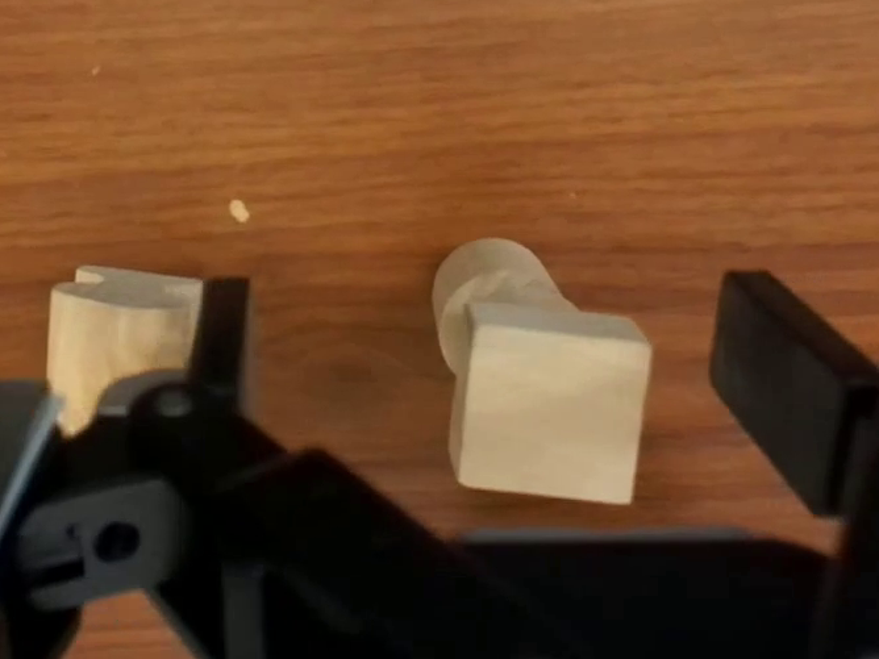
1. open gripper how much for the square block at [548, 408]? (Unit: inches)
roughly 1.3 inches
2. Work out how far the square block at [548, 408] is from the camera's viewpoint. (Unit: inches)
roughly 6.9 inches
